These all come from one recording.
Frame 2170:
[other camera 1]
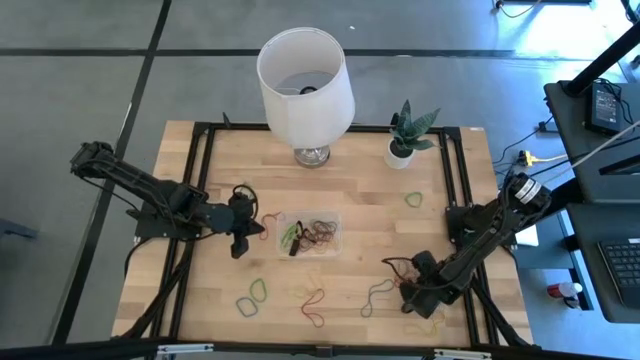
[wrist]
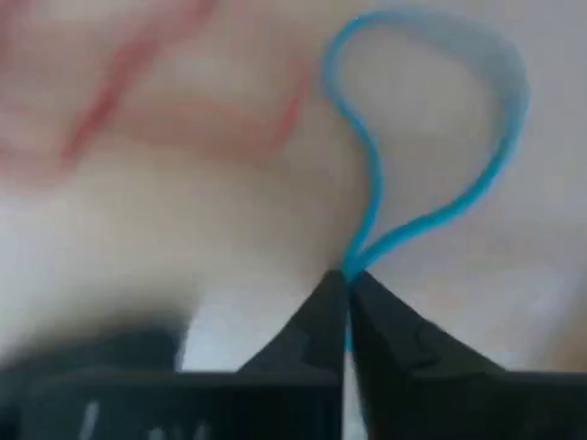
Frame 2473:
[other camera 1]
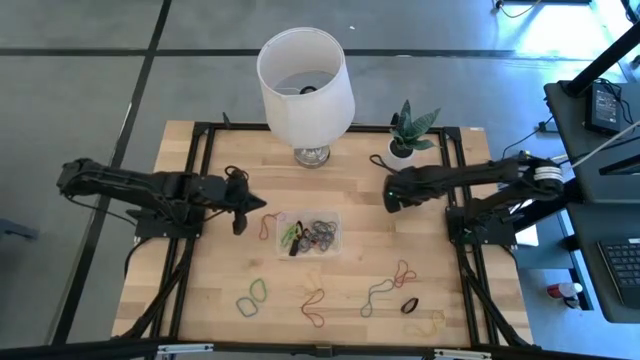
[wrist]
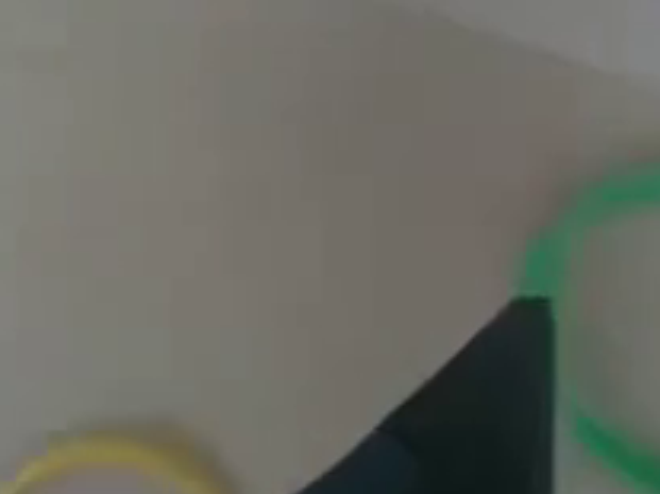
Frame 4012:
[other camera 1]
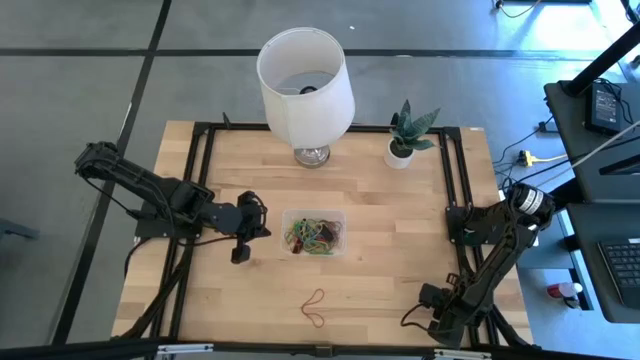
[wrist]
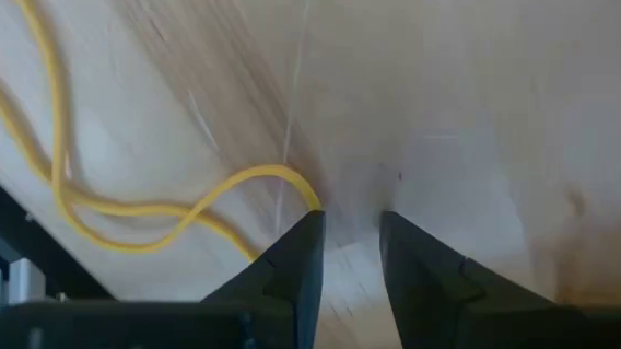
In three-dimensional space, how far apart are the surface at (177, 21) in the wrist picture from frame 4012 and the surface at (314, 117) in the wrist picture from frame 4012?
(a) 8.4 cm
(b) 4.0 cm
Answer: b
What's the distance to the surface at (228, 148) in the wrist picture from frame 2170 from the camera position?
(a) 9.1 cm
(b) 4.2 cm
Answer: a
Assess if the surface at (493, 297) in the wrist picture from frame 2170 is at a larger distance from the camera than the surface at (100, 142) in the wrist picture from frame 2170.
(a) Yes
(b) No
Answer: a
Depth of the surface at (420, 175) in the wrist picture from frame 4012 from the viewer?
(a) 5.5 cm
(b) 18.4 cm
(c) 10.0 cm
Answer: c
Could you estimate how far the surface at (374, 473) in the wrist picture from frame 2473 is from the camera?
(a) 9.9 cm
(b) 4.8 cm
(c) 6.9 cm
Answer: c
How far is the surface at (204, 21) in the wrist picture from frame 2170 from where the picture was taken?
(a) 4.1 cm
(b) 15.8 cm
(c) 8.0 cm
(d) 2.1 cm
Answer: c
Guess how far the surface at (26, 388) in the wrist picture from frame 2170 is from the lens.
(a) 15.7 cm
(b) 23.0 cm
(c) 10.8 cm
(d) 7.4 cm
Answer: c
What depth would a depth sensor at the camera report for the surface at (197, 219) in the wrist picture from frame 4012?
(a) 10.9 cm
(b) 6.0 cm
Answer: a
